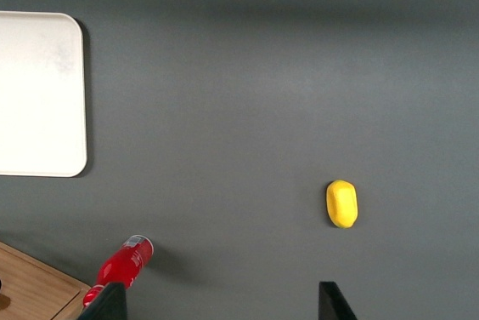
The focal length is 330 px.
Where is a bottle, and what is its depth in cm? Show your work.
Pixel: (125, 265)
Edges: (103, 263), (131, 284)
Span in the image = sqrt((131 - 103)^2 + (284 - 263)^2) = 35 px
True span: about 5.1 cm
Depth = focal length * true span / span in the image = 330 * 5.1 / 35 = 48.1 cm
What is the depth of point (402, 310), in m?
0.623
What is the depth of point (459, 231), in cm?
60.3
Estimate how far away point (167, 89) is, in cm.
55.2
